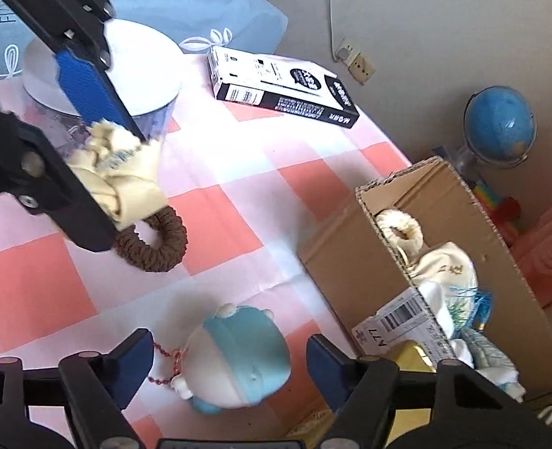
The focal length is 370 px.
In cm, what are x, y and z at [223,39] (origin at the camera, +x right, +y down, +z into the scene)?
(-10.2, -39.9, 72.8)

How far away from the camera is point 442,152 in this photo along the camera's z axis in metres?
0.95

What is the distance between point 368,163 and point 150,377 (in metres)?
0.28

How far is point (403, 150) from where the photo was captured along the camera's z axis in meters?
1.22

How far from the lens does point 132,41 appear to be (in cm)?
20.0

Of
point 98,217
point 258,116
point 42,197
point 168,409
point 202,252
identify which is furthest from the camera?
point 258,116

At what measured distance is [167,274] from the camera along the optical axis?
0.20 m

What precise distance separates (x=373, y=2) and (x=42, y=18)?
1.29 metres

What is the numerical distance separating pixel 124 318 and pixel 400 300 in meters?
0.14

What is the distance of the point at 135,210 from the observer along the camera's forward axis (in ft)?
0.42

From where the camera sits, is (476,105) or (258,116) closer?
(258,116)

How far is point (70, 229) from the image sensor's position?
0.11m

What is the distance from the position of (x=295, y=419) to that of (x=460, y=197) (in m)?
0.21

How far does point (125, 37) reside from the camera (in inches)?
7.85

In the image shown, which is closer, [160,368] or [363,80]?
[160,368]

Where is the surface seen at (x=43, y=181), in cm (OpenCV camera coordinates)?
(-6.5, -1.3, 9.0)

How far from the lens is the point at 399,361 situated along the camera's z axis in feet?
0.52

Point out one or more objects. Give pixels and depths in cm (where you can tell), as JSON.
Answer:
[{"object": "cloth", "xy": [128, 194], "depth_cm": 12.5}, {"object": "open cardboard box", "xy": [338, 254], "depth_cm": 21.4}, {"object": "small blue-and-white plush toy", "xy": [238, 359], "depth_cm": 14.2}, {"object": "brown braided hair ring", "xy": [156, 244]}, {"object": "white lid", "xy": [143, 74], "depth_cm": 18.4}, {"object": "black-and-white pen box", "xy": [284, 89], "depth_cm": 33.7}]
